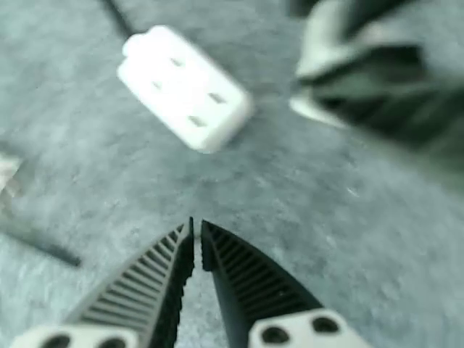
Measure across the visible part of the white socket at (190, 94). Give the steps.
True span ≈ 5.1 cm
Opposite edges: (129, 38), (234, 134)
Span in pixels = √((234 - 129)² + (134 - 38)²) = 142 px
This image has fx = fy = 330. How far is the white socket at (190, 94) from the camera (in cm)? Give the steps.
Distance from the camera = focal length · true span / span in pixels = 330 · 5.1 / 142 = 11.9 cm
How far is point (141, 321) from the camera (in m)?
0.078
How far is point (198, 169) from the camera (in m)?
0.130
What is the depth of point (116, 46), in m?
0.124
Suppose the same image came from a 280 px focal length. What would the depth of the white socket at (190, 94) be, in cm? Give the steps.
Distance from the camera = focal length · true span / span in pixels = 280 · 5.1 / 142 = 10.1 cm
